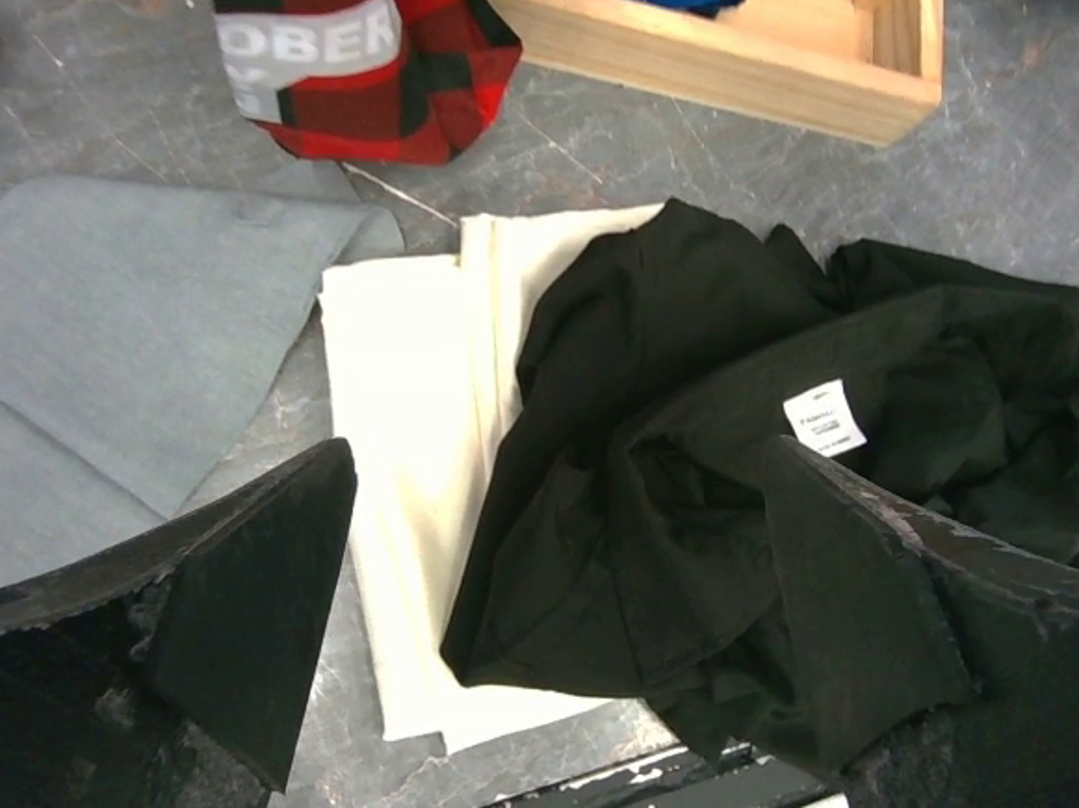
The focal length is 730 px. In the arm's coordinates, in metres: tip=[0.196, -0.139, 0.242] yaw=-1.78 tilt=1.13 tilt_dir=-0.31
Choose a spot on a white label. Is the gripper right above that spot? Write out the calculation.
White label: pixel (821, 418)
Going straight down, the gripper lands at: (463, 503)
Offset right in the image ≈ 0.159 m
Offset up in the image ≈ 0.036 m
Image right, in the arm's axes = (cos(yaw), sin(yaw)) = (cos(-1.78), sin(-1.78)) = (-0.208, -0.978)
Image up, in the arm's axes = (-sin(yaw), cos(yaw)) = (0.978, -0.208)
Move = offset right × image right + offset up × image up = 0.159 × (-0.208, -0.978) + 0.036 × (0.978, -0.208) = (0.002, -0.163) m
Target = tip + move = (0.196, -0.139) + (0.002, -0.163) = (0.198, -0.302) m
Distance to move = √(0.002² + (-0.163)²) = 0.163 m
Lined up (within 0.02 m)? 0.163 ≥ 0.02, so no
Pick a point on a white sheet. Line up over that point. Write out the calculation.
White sheet: pixel (426, 333)
Going straight down, the gripper lands at: (463, 503)
Offset right in the image ≈ -0.022 m
Offset up in the image ≈ 0.083 m
Image right, in the arm's axes = (cos(yaw), sin(yaw)) = (cos(-1.78), sin(-1.78)) = (-0.208, -0.978)
Image up, in the arm's axes = (-sin(yaw), cos(yaw)) = (0.978, -0.208)
Move = offset right × image right + offset up × image up = -0.022 × (-0.208, -0.978) + 0.083 × (0.978, -0.208) = (0.086, 0.004) m
Target = tip + move = (0.196, -0.139) + (0.086, 0.004) = (0.282, -0.135) m
Distance to move = √(0.086² + 0.004²) = 0.086 m
Lined up already (within 0.02 m)? 0.086 ≥ 0.02, so no
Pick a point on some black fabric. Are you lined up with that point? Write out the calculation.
Black fabric: pixel (623, 574)
Going straight down, the gripper lands at: (463, 503)
Offset right in the image ≈ 0.067 m
Offset up in the image ≈ -0.034 m
Image right, in the arm's axes = (cos(yaw), sin(yaw)) = (cos(-1.78), sin(-1.78)) = (-0.208, -0.978)
Image up, in the arm's axes = (-sin(yaw), cos(yaw)) = (0.978, -0.208)
Move = offset right × image right + offset up × image up = 0.067 × (-0.208, -0.978) + (-0.034) × (0.978, -0.208) = (-0.047, -0.058) m
Target = tip + move = (0.196, -0.139) + (-0.047, -0.058) = (0.149, -0.197) m
Distance to move = √((-0.047)² + (-0.058)²) = 0.075 m
Lined up (within 0.02 m)? 0.075 ≥ 0.02, so no
